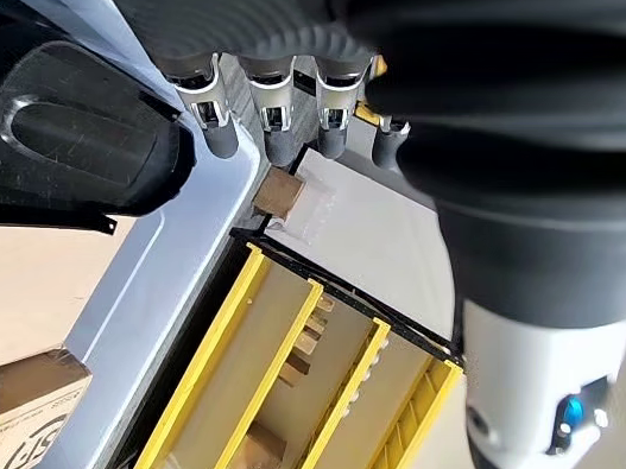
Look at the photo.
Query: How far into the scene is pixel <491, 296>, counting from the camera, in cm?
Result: In this image, the depth of pixel <491, 296> is roughly 6.2 centimetres.
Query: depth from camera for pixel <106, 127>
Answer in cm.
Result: The distance from the camera to pixel <106, 127> is 29.6 centimetres.
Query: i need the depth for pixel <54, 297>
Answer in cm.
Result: Measured from the camera, pixel <54, 297> is 36.3 centimetres away.
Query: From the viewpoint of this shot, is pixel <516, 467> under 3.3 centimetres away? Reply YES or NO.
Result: NO
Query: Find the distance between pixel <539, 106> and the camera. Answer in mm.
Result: Pixel <539, 106> appears at a camera distance of 47 millimetres.
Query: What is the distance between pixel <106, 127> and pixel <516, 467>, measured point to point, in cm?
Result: Pixel <106, 127> and pixel <516, 467> sit about 33.1 centimetres from each other.
